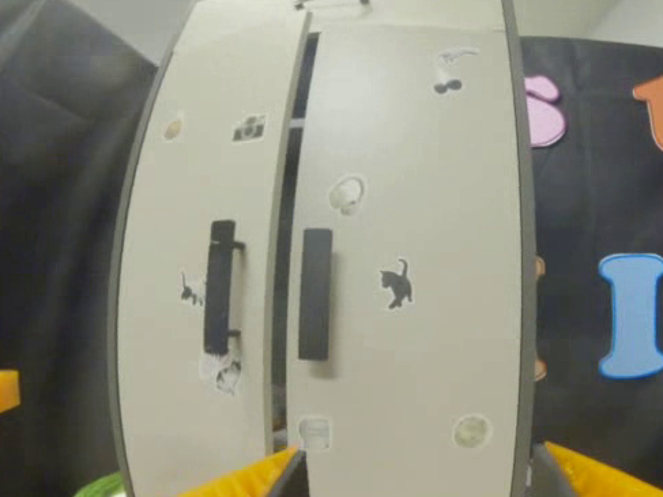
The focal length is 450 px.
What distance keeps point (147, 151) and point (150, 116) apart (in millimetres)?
69

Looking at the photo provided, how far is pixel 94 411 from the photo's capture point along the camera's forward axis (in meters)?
0.761

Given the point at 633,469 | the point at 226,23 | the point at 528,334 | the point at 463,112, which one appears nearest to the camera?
the point at 528,334

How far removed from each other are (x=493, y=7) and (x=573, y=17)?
218.3 centimetres

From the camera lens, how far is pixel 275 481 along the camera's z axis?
0.399 ft

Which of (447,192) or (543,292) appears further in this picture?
(543,292)

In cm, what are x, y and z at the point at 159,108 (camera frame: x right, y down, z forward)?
(-26.0, -23.1, 57.5)

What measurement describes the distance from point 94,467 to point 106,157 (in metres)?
0.701

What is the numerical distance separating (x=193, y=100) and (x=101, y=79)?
350 mm

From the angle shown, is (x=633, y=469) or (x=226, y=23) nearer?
(x=226, y=23)

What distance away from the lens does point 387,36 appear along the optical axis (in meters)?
0.546

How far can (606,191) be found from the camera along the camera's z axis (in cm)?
84.9

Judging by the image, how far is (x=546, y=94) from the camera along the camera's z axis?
0.944 metres

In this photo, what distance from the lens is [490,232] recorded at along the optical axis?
1.442 ft

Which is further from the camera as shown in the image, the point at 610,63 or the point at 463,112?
the point at 610,63

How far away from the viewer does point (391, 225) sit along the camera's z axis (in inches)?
18.30

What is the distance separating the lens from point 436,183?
468 mm

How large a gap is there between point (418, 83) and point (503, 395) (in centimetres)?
43.2

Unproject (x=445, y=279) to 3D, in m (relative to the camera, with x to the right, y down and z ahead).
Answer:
(0.118, 0.037, 0.437)

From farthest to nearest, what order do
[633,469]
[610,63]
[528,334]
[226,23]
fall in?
[610,63] > [633,469] > [226,23] > [528,334]

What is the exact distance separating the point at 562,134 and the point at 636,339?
23.05 inches

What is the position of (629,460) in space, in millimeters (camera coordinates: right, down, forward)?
(658, 556, 706)

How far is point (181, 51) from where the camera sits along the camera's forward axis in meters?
0.599
